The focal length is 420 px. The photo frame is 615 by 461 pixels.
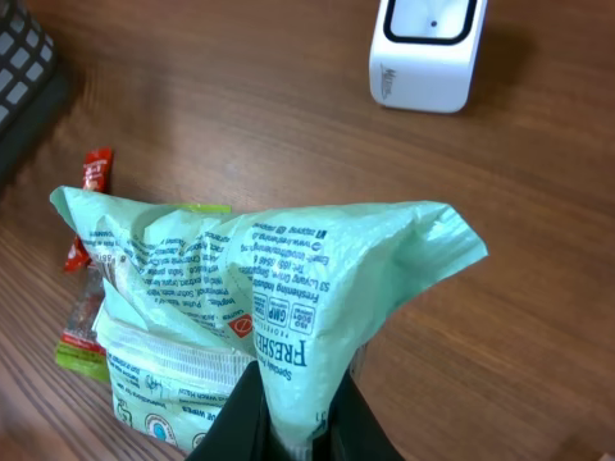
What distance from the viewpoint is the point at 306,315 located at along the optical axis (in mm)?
71

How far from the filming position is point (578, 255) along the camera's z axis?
0.323 metres

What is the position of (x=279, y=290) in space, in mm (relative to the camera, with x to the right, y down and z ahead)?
(-5, 10, 73)

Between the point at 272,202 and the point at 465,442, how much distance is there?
25.6 cm

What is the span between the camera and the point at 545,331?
31.0cm

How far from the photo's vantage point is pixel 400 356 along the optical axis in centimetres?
32.8

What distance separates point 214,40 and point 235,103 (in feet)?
0.353

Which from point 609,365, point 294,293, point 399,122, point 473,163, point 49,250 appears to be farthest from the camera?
point 49,250

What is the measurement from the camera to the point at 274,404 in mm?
73

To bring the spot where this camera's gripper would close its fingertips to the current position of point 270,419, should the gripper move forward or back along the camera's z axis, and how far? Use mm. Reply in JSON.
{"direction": "back", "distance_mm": 22}

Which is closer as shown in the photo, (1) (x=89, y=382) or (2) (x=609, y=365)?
(2) (x=609, y=365)

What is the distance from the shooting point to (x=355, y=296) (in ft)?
0.236

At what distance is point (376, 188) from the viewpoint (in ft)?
1.263

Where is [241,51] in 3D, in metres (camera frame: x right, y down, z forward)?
(-0.079, -0.212, 0.491)

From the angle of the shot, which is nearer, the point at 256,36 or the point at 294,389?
the point at 294,389

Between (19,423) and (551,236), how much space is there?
50.6 cm

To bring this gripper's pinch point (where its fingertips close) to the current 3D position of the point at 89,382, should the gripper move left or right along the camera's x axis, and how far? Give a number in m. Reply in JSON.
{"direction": "left", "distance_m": 0.204}

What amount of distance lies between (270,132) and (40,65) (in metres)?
0.307

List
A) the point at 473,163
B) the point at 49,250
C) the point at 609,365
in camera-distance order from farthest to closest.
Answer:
the point at 49,250 > the point at 473,163 > the point at 609,365

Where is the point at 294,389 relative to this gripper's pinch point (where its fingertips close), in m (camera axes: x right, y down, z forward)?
(0.000, -0.007, -0.023)

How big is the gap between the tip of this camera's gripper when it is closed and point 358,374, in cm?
25.4

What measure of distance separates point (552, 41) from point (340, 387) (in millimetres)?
442

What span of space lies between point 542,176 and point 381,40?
181 millimetres

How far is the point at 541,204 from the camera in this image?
0.344 meters

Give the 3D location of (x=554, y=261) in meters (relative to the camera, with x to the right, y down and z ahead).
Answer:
(0.192, 0.025, 0.326)

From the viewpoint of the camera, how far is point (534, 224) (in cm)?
33.9
